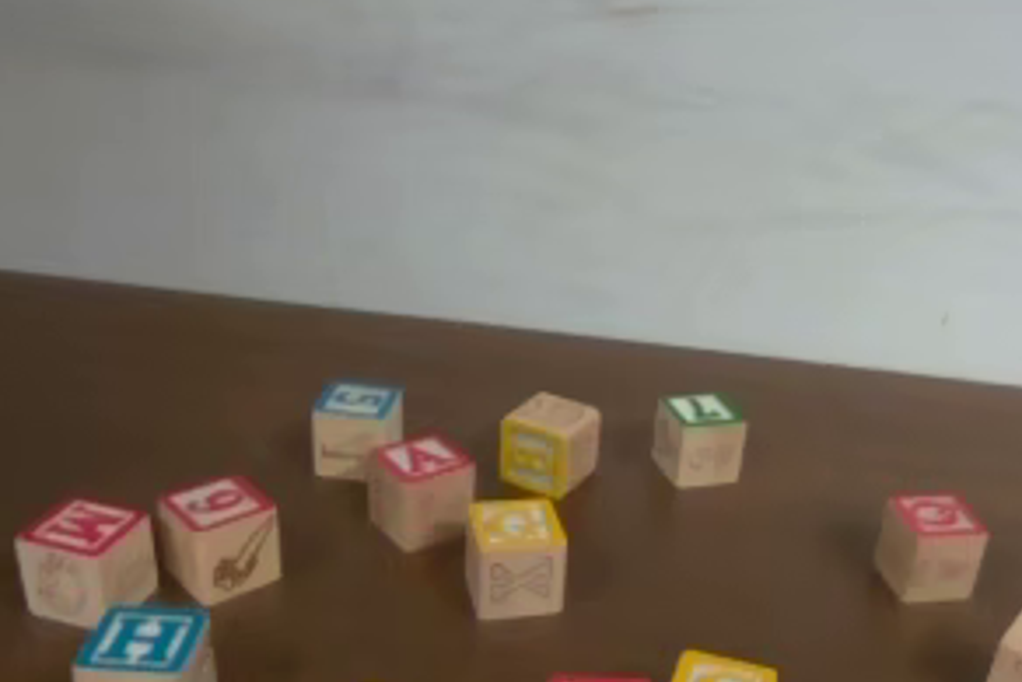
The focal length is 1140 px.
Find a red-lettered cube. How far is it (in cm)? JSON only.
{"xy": [421, 477], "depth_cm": 41.9}
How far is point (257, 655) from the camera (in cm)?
37.1
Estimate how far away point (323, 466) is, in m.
0.47
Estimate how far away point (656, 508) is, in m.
0.48
